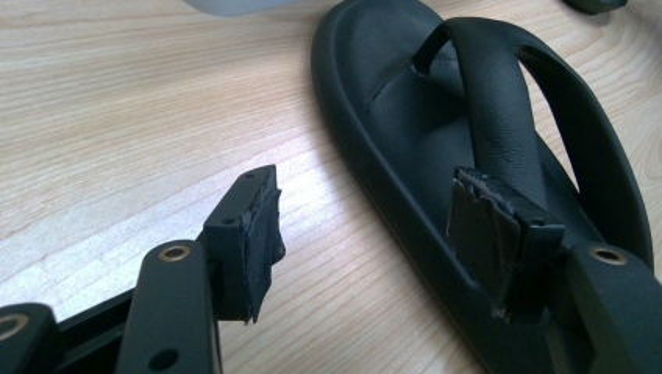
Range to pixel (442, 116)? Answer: About 186 mm.
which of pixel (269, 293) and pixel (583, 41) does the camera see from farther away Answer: Pixel (583, 41).
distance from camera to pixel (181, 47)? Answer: About 168 mm.
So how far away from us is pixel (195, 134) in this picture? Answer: About 152 mm.
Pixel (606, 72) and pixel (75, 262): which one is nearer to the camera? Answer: Pixel (75, 262).
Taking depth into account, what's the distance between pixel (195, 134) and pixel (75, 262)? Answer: About 67 mm.
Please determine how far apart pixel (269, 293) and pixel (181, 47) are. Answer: About 127 mm.
